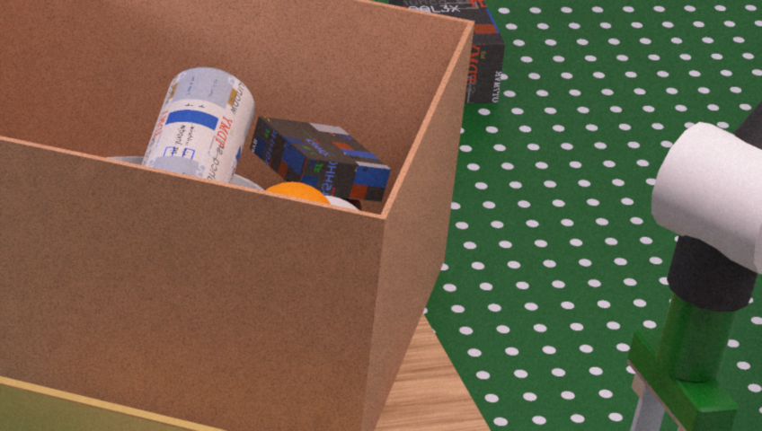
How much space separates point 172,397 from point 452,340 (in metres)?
0.259

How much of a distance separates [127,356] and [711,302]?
449 millimetres

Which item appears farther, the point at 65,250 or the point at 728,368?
the point at 728,368

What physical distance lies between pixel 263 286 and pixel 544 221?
0.440 m

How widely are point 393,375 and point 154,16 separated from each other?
13.70 inches

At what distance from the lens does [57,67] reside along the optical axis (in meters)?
2.507

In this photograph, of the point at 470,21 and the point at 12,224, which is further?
the point at 470,21

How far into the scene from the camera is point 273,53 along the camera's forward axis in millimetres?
2455

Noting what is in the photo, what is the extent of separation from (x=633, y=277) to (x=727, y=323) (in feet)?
1.472

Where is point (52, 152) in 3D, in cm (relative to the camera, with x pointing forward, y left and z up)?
(218.9, 22.8, 4.4)

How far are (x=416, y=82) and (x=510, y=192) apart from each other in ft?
0.708

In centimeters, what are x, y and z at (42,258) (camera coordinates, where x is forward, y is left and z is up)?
(223.7, 24.0, -3.0)

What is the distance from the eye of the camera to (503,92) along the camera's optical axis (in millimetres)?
2759

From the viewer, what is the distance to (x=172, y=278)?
7.284ft

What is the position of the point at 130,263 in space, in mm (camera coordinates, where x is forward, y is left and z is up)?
(2222, 176, -34)

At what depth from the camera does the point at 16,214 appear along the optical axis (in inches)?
87.51

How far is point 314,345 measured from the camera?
7.287 feet

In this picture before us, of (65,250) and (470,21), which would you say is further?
(470,21)

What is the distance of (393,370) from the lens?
2.353 meters

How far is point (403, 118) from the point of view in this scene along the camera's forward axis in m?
2.457

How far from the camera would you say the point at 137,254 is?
2217 millimetres
